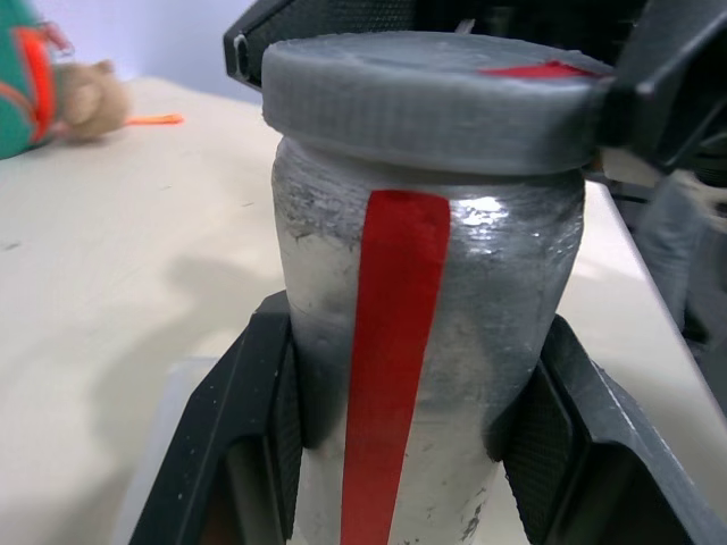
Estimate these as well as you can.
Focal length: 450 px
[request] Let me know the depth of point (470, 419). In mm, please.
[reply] 68 millimetres
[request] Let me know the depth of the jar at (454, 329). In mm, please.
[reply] 58 millimetres
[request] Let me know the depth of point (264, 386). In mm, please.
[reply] 63 millimetres
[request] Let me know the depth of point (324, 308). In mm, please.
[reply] 62 millimetres
